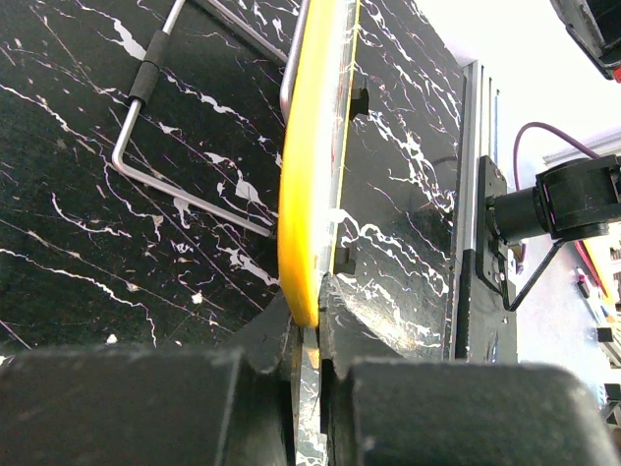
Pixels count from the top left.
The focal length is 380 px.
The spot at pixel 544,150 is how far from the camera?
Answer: 30.9 in
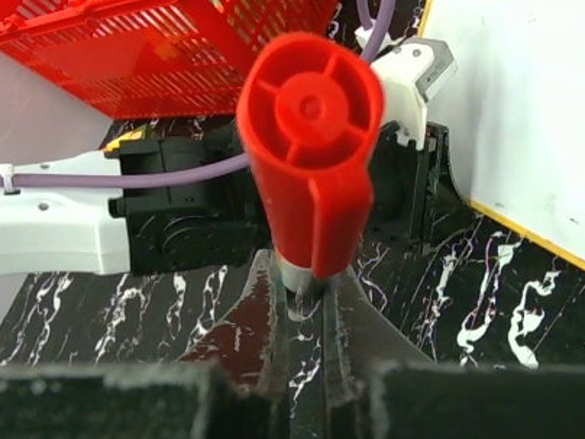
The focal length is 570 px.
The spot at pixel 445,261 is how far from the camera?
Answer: 19.3 in
